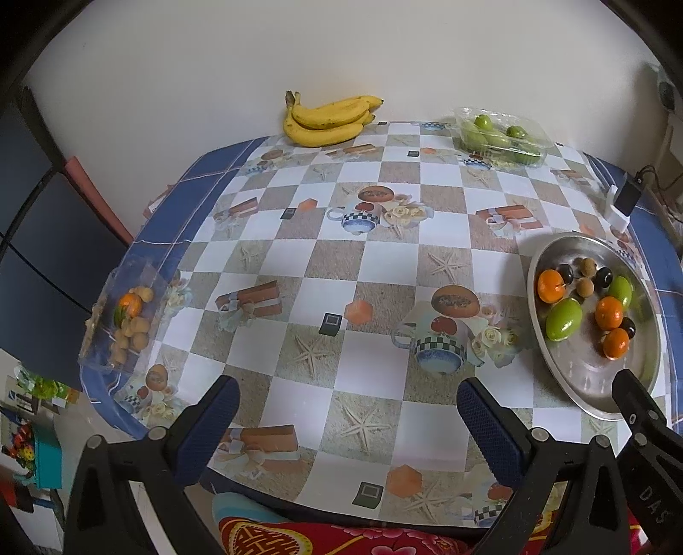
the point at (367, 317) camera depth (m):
0.268
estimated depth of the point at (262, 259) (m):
0.340
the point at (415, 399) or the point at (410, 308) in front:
point at (415, 399)
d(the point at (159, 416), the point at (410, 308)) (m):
0.327
